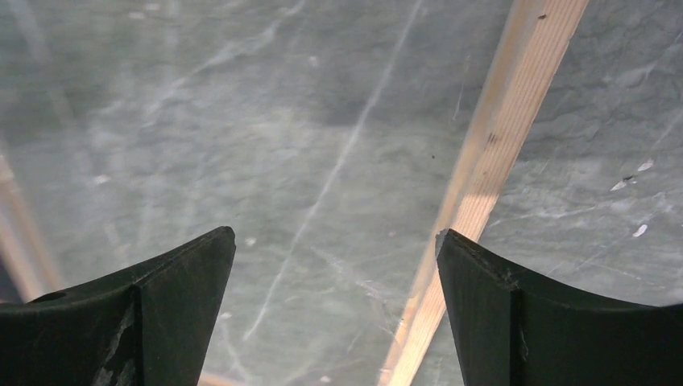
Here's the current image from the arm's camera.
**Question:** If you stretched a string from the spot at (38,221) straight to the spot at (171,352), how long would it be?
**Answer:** ~27.0 cm

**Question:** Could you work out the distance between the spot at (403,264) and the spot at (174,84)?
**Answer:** ~17.2 cm

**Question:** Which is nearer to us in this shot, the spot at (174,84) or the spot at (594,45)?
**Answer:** the spot at (594,45)

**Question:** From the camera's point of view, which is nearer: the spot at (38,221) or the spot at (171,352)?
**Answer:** the spot at (171,352)

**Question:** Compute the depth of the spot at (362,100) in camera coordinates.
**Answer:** ~17.4 cm

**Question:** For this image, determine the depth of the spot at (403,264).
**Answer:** ~22.5 cm

